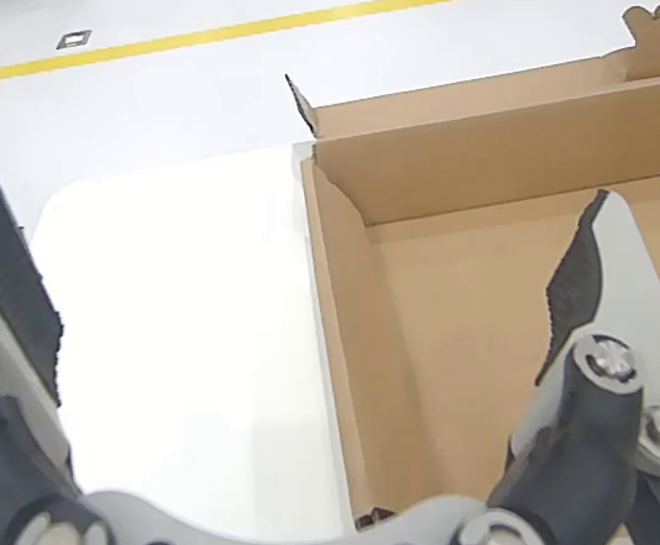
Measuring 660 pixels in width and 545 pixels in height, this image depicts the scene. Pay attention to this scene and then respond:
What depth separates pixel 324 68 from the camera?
6.117 feet

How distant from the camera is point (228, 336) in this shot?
37.9 centimetres

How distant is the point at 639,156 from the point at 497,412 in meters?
0.206

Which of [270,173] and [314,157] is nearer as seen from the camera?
[314,157]

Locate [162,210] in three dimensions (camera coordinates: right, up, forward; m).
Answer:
(-0.130, 0.047, 0.452)

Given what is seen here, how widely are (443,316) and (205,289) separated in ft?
0.511

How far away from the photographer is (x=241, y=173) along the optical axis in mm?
471

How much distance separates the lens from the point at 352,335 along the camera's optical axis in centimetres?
28.6

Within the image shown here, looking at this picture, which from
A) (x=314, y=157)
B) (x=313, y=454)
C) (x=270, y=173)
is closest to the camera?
(x=313, y=454)

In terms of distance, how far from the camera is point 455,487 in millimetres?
297

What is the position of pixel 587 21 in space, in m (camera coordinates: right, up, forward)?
(0.838, 0.802, 1.851)

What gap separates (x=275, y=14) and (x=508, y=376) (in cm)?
210.2

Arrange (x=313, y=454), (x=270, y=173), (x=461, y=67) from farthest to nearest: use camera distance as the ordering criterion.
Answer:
1. (x=461, y=67)
2. (x=270, y=173)
3. (x=313, y=454)

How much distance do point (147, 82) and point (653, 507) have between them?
2.085 metres

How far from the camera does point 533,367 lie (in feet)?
1.084

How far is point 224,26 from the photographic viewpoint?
2.126m

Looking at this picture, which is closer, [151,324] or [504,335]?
[504,335]

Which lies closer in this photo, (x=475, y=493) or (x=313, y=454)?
(x=475, y=493)

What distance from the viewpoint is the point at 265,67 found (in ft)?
6.238

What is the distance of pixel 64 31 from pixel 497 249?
2.456 meters

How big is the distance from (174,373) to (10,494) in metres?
0.302

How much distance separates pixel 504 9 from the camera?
1947 millimetres

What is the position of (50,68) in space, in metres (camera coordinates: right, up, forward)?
(-1.066, 0.762, 2.076)
